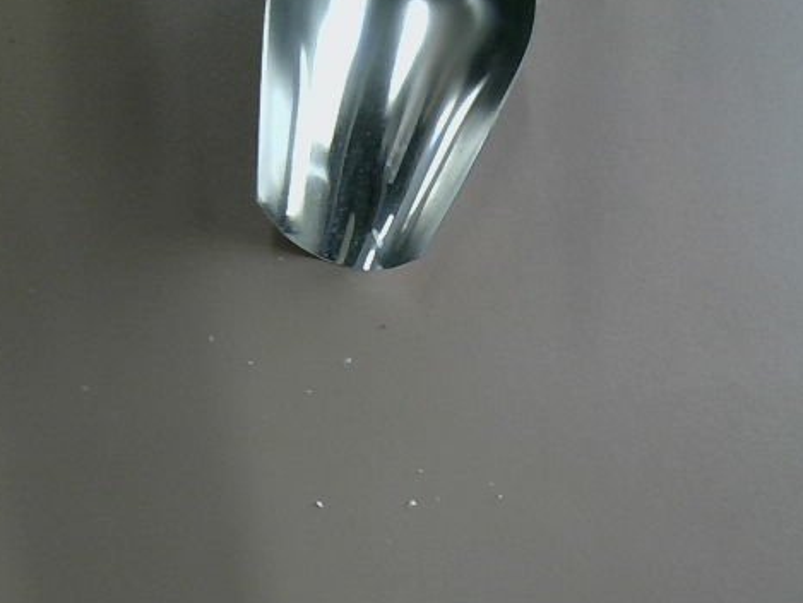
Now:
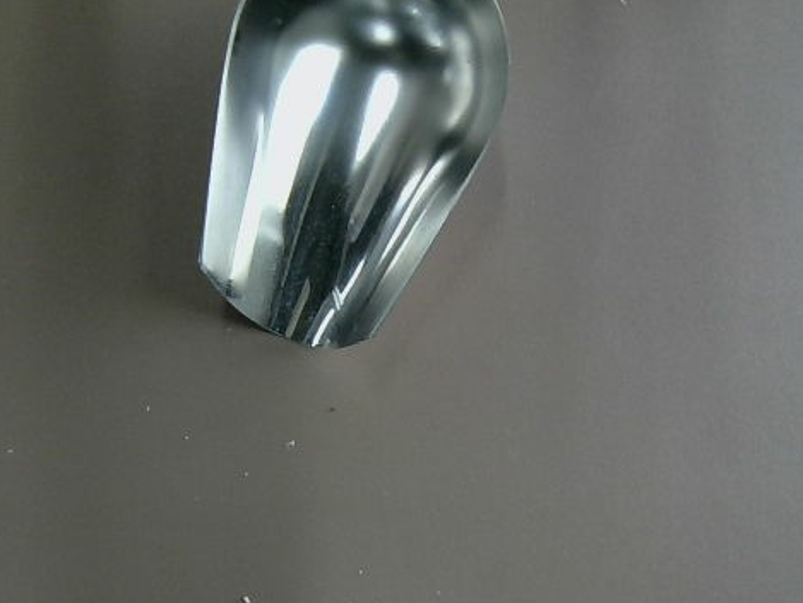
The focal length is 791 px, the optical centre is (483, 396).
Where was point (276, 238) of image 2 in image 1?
[322, 170]
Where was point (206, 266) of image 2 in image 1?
[261, 199]
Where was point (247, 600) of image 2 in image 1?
[319, 504]
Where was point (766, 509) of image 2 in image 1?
[775, 387]
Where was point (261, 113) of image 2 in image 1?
[302, 46]
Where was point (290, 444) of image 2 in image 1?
[347, 361]
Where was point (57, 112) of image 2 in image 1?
[89, 54]
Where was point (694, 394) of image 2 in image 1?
[709, 289]
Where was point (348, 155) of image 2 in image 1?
[385, 85]
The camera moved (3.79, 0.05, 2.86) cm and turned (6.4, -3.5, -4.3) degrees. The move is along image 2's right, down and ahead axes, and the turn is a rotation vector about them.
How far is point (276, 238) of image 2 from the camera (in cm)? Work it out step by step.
In image 1: (322, 170)
Lens distortion: small
Without the rotation = (322, 170) rotated by (-6.4, 3.5, 4.3) degrees = (389, 255)
Shift in x = 389 - 276 = 113 px
Pixels from centre = 389 - 483 = -94 px
Depth = (focal length × move right - pixels from centre × move ahead) / shift = (791 × 3.79 - (-94) × 2.86) / 113 = (2997.89 - (-268.84)) / 113 = 3266.73 / 113 = 28.9 cm
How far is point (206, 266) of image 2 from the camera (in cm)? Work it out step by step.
In image 1: (261, 199)
Lens distortion: small
Without the rotation = (261, 199) rotated by (-6.4, 3.5, 4.3) degrees = (328, 279)
Shift in x = 328 - 206 = 122 px
Pixels from centre = 328 - 483 = -155 px
Depth = (focal length × move right - pixels from centre × move ahead) / shift = (791 × 3.79 - (-155) × 2.86) / 122 = (2997.89 - (-443.3)) / 122 = 3441.19 / 122 = 28.2 cm
